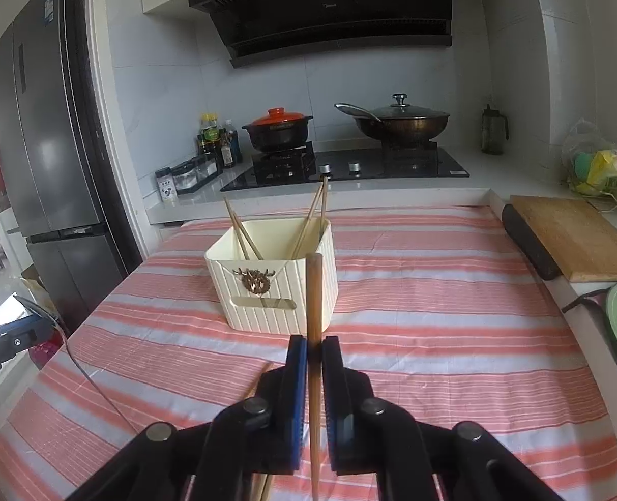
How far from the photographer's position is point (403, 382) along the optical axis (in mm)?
330

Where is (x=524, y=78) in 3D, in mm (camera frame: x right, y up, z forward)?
(694, 568, 718)

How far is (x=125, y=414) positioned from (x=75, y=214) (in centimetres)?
97.3

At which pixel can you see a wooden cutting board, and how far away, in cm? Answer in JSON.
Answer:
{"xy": [577, 239], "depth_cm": 38.7}

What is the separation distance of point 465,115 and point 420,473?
1.367 metres

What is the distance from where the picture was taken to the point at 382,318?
43.0 cm

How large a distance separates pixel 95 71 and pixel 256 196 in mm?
652

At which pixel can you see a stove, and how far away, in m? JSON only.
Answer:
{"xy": [348, 168], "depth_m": 0.948}

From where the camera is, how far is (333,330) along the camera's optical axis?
42.8cm

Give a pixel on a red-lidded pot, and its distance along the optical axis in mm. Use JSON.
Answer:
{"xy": [277, 127], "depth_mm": 970}

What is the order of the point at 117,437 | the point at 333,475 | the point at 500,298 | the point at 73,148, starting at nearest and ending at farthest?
1. the point at 333,475
2. the point at 117,437
3. the point at 500,298
4. the point at 73,148

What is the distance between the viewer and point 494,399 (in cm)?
27.6

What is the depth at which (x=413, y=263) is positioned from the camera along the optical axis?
0.542 m

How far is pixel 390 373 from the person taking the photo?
347 mm

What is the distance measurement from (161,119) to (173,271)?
0.678 metres

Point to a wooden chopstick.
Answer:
[314, 316]

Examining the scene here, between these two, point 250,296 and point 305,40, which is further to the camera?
point 305,40

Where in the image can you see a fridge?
(48, 153)

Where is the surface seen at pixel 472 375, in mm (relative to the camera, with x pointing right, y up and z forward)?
(196, -147, 315)

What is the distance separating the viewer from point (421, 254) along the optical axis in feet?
1.859

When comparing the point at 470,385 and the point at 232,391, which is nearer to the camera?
the point at 470,385

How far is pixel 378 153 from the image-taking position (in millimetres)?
1111

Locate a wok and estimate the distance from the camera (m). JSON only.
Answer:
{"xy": [399, 120], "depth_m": 0.825}
